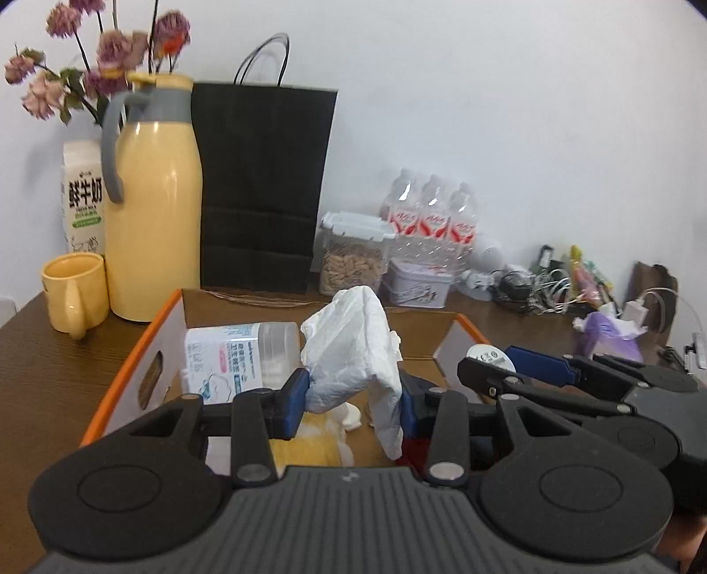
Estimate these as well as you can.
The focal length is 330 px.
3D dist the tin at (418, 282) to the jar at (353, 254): 12.4 cm
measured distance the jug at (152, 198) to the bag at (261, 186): 18.6 cm
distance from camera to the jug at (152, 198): 32.1 cm
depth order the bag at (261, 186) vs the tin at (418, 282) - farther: The tin
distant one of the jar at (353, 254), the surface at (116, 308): The jar at (353, 254)
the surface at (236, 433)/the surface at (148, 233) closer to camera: The surface at (236, 433)
